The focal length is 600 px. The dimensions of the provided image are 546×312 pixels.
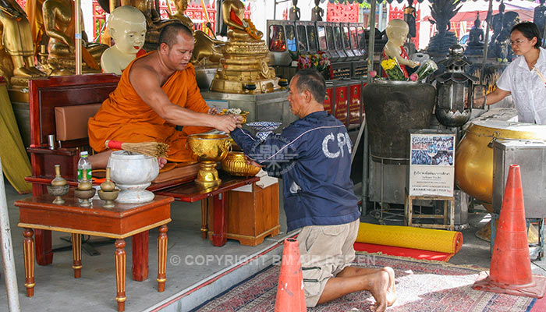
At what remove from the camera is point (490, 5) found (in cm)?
855

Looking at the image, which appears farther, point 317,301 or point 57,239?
point 57,239

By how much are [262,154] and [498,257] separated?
5.11 ft

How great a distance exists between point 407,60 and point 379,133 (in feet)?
6.23

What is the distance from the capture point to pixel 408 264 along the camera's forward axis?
4047 millimetres

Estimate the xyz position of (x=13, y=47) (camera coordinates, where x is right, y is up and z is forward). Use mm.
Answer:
(-2633, 1097, 6141)

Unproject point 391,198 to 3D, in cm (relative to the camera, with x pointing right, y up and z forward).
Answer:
(104, -38, 534)

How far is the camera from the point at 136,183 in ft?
10.1

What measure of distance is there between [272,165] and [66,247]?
5.56 feet

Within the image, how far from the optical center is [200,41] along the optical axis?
8117 mm

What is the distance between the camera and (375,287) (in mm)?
3170

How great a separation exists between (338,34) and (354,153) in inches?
286

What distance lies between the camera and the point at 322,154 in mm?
3174

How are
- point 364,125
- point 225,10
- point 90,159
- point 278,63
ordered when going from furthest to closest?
1. point 278,63
2. point 225,10
3. point 364,125
4. point 90,159

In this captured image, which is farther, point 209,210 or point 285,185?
point 209,210

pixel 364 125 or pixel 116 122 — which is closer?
pixel 116 122

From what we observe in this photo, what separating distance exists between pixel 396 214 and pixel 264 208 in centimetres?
160

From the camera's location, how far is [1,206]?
7.09ft

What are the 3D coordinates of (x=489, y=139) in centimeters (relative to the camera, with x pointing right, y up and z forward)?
(161, 12, 449)

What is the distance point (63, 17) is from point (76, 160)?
3292mm

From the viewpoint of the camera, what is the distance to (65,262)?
379 centimetres

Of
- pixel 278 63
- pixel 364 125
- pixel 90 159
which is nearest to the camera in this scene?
pixel 90 159

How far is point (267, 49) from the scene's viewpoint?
21.6 ft
